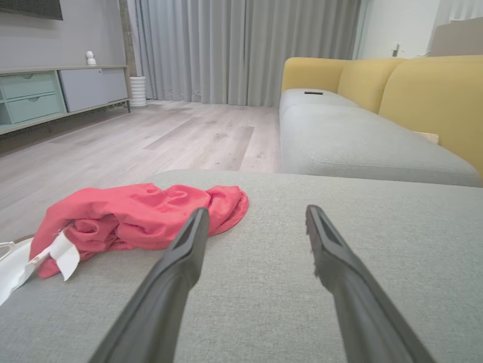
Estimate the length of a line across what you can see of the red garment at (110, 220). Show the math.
Physical size: about 28.5 cm
Endpoints: (37, 231), (247, 200)
Size in the image = sqrt((247 - 37)^2 + (231 - 200)^2) = 212 px
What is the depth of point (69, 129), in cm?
212.4
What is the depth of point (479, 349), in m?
0.202
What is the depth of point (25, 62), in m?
1.935
